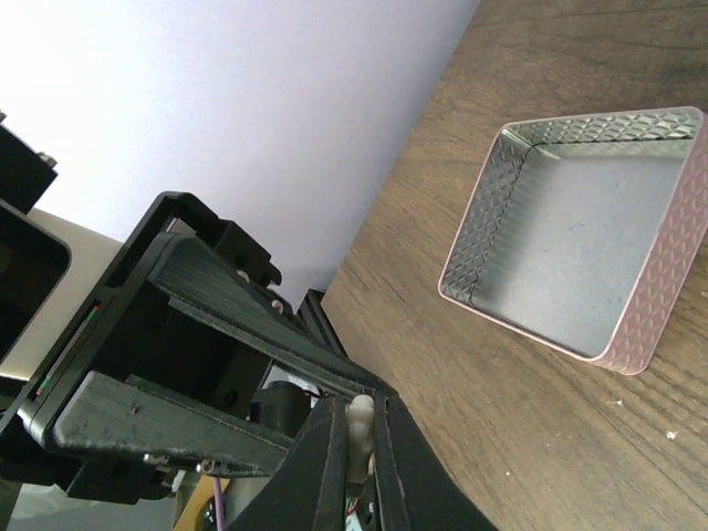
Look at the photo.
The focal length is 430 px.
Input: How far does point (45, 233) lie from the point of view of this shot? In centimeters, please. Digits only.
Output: 10.9
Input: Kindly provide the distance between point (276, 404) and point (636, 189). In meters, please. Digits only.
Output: 0.373
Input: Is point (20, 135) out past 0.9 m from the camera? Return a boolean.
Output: False
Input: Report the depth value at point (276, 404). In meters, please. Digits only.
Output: 0.441
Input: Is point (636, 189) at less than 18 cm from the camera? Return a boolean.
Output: False
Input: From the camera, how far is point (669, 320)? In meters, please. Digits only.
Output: 0.281
